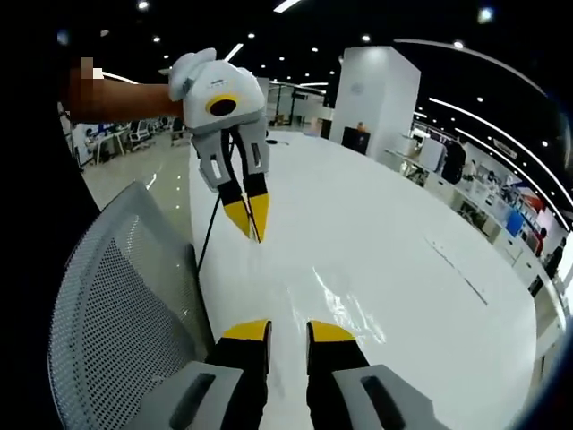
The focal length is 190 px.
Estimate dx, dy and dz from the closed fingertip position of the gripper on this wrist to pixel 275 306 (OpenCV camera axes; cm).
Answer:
(-2.8, 5.5, 12.5)

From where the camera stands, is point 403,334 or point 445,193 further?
point 445,193

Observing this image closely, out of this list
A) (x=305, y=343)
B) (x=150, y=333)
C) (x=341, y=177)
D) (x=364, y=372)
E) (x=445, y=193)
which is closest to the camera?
(x=364, y=372)

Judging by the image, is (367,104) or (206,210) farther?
(367,104)

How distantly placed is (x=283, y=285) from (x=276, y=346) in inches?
3.97

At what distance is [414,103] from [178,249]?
351.7 cm

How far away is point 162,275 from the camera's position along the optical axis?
9.04 inches

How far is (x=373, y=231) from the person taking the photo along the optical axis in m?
0.446

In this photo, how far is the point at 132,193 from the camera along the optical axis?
221 mm

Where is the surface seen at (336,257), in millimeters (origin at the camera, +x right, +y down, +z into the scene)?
(94, 55, 352)

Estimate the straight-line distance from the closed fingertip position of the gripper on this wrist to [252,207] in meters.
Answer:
0.108

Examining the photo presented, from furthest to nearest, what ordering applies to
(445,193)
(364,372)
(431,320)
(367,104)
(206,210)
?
1. (367,104)
2. (445,193)
3. (206,210)
4. (431,320)
5. (364,372)

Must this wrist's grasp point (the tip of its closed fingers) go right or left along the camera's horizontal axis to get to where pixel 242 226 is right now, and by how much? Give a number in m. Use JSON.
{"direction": "left", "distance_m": 0.057}

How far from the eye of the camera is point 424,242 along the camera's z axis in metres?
0.444

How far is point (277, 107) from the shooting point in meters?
5.112

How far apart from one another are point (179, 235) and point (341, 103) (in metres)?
3.152

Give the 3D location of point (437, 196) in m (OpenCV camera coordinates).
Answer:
(1.782, -0.383, 1.707)

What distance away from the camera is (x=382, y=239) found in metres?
0.424

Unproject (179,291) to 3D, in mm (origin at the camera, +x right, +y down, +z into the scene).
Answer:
(-160, 94, 240)

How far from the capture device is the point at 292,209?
47.4 cm

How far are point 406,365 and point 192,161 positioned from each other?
0.906 m

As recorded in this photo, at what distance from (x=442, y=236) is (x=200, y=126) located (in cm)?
72.2

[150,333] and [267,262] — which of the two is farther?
[267,262]

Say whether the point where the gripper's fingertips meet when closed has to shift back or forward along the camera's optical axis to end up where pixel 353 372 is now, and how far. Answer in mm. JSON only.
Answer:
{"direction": "back", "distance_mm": 77}

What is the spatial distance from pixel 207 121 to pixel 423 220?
70.9cm

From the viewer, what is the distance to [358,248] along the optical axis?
15.10 inches

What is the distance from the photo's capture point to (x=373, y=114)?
2096mm
